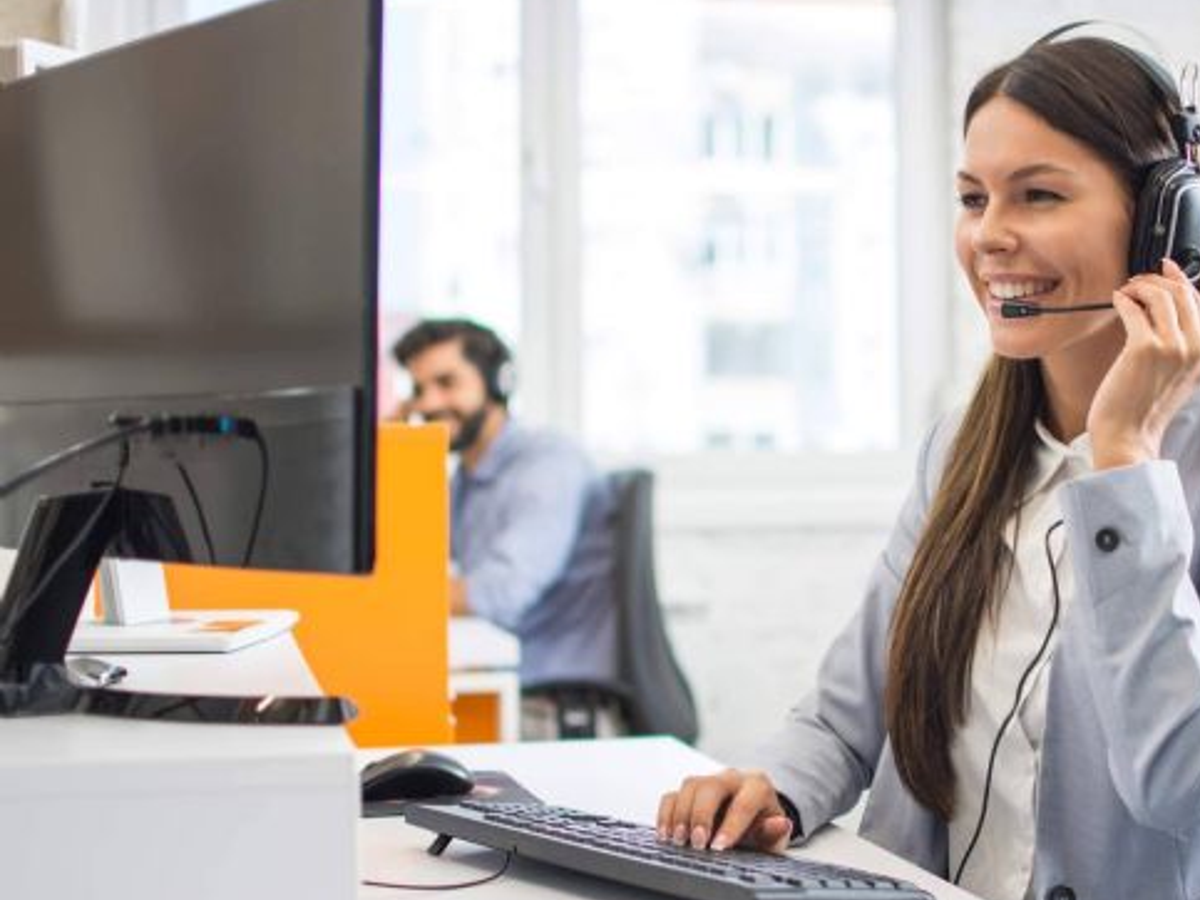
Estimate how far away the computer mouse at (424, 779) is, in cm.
138.2
